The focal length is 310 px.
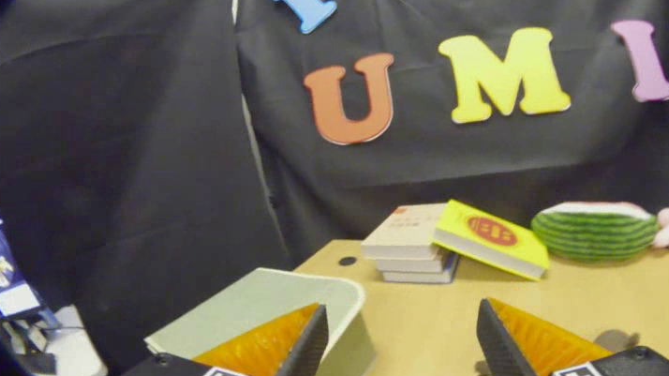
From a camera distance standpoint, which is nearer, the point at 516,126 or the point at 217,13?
the point at 516,126

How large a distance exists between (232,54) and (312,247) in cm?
94.4

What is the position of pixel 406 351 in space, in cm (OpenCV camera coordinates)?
(10.4, 31.3, 43.5)

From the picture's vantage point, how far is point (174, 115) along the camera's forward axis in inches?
37.26

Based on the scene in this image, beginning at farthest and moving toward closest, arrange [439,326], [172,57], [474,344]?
[172,57] → [439,326] → [474,344]

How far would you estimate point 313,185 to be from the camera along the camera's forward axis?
1.12m

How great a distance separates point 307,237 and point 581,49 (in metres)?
1.24

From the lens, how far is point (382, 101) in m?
0.94

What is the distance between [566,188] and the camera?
2.359 ft

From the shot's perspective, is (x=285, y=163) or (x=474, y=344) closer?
(x=474, y=344)

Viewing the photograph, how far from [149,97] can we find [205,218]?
0.52m

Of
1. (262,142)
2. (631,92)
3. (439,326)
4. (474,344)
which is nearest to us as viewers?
(474,344)

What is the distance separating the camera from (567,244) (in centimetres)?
51.3

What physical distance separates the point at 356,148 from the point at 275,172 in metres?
0.38

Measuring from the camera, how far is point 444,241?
1.923 feet

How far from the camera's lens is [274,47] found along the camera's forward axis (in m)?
1.09

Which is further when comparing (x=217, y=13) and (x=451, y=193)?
(x=217, y=13)

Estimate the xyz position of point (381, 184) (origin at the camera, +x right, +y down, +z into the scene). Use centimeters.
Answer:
(15.4, -1.4, 99.8)

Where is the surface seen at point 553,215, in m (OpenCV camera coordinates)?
(0.478, 0.071, 0.553)

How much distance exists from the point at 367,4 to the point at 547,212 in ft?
3.10

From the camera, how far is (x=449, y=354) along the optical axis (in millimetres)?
394

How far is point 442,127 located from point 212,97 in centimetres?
82.7

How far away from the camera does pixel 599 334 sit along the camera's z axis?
28.9 centimetres
